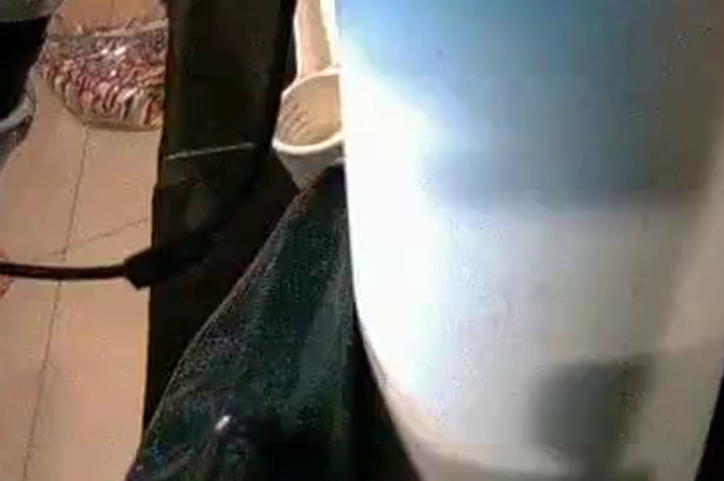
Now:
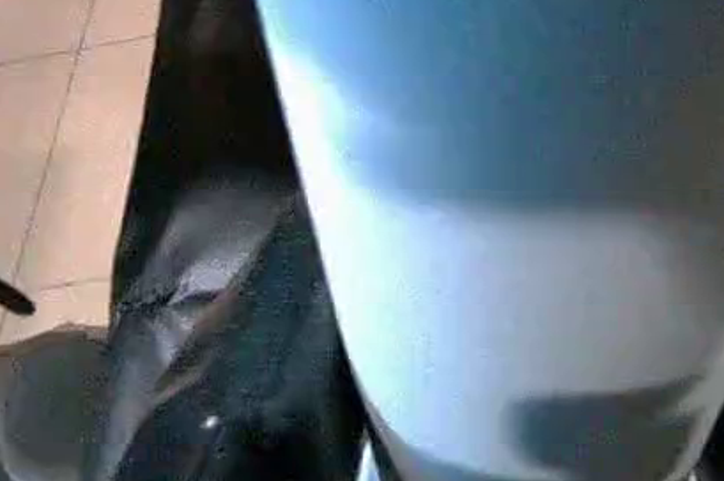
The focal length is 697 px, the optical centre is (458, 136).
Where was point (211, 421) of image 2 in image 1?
on the gripper
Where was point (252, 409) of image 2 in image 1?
on the gripper
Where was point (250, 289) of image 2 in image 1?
on the gripper
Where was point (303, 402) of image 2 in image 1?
on the gripper
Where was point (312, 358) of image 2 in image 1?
on the gripper
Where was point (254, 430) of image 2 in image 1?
on the gripper
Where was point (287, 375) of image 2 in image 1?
on the gripper
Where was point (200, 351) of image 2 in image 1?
on the gripper
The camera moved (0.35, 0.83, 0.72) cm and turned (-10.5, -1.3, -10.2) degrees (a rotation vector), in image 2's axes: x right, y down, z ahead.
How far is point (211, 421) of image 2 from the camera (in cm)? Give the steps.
In image 1: it moves with the camera, so can't triangulate
Depth ≈ 6.2 cm
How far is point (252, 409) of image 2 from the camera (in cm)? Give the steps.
In image 1: it moves with the camera, so can't triangulate
Depth ≈ 6.3 cm
